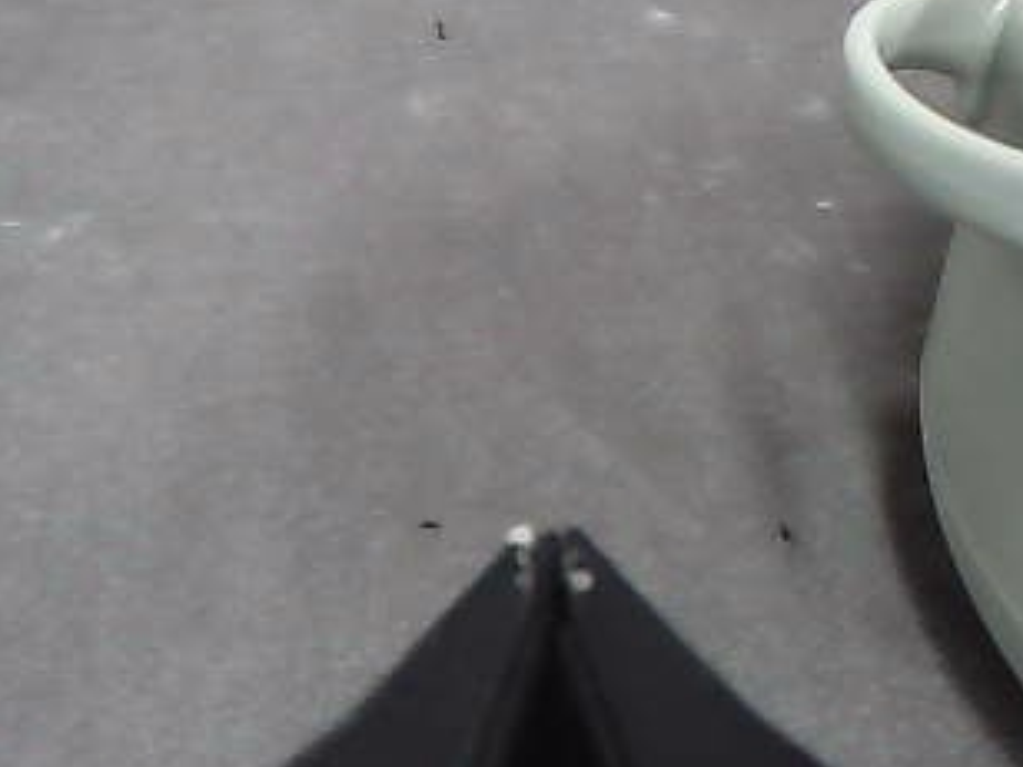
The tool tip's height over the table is 11.8 cm.
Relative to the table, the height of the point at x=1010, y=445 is 5.8 cm.
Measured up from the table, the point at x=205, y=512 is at 0.0 cm.
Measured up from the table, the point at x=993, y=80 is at 10.9 cm.
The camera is 21.4 cm above the table.
